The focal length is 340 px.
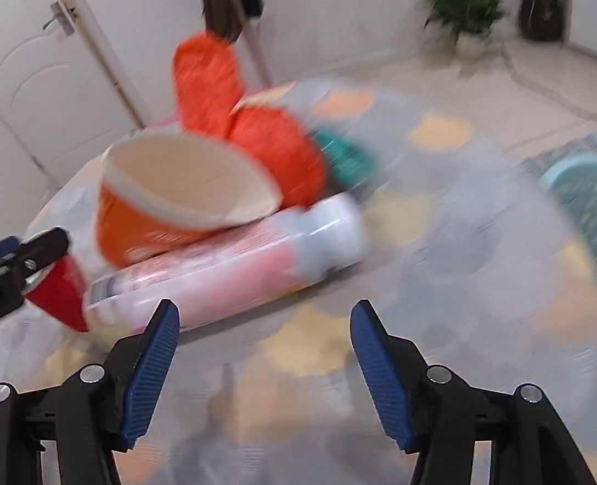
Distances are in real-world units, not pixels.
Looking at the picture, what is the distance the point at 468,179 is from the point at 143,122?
1.861 m

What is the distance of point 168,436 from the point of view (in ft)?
0.549

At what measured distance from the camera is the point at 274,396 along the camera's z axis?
0.173 meters

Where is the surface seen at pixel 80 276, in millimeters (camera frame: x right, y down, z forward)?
(-154, 26, 205)

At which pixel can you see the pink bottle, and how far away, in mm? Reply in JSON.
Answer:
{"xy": [241, 270], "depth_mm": 175}

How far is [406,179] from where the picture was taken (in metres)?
0.231

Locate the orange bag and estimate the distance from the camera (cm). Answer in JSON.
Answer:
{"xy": [246, 122], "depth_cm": 19.6}

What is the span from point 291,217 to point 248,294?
4.7 cm

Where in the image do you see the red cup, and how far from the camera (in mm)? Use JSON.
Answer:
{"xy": [62, 292], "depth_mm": 178}

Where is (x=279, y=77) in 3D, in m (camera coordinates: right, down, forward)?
(-0.089, -0.887, 1.674)

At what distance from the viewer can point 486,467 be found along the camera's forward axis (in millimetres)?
123

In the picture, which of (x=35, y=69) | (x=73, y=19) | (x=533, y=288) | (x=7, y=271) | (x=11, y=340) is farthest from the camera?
(x=35, y=69)

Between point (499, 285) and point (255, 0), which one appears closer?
point (499, 285)

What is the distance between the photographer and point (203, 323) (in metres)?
0.186

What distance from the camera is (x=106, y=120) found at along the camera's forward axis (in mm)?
1568

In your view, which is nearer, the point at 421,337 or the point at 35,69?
the point at 421,337

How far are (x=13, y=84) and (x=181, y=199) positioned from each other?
6.454ft

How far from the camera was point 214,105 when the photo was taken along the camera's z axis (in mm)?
204

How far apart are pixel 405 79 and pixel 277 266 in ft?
5.671

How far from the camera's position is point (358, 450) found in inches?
5.82
